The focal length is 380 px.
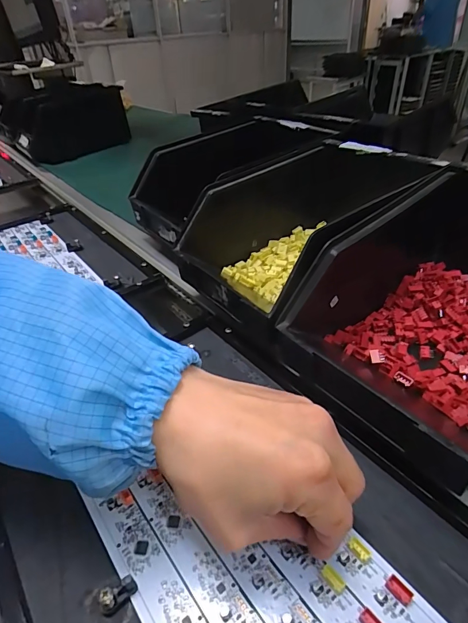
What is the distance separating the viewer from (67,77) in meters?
1.123

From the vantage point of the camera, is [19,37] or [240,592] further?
[19,37]

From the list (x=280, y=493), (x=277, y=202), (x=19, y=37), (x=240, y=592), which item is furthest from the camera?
(x=19, y=37)

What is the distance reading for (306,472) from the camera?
0.513 feet

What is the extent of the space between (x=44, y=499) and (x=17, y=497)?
0.018m

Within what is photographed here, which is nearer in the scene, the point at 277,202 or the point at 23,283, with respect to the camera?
the point at 23,283

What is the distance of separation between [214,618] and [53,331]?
0.169 metres

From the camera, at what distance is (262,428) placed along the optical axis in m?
0.172

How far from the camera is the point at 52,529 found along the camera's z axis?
23.7 centimetres

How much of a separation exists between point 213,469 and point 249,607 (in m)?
0.094

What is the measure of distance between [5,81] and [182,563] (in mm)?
1420

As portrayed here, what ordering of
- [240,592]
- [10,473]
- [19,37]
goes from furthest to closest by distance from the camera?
1. [19,37]
2. [10,473]
3. [240,592]

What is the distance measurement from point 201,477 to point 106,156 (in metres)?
0.922

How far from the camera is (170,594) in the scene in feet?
0.675

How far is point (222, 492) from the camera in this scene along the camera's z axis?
0.165 meters

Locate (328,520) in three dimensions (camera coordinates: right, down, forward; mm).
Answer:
(42, 93, 167)

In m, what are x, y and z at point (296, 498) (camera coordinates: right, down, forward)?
(0.026, 0.078, 0.158)

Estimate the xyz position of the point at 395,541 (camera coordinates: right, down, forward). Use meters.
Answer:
(0.094, 0.135, 0.220)

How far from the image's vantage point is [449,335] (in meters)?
0.323

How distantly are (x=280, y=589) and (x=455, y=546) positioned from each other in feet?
0.340

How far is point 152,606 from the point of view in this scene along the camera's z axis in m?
0.201

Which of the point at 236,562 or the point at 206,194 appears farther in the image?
the point at 206,194

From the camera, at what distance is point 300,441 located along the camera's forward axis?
0.163m
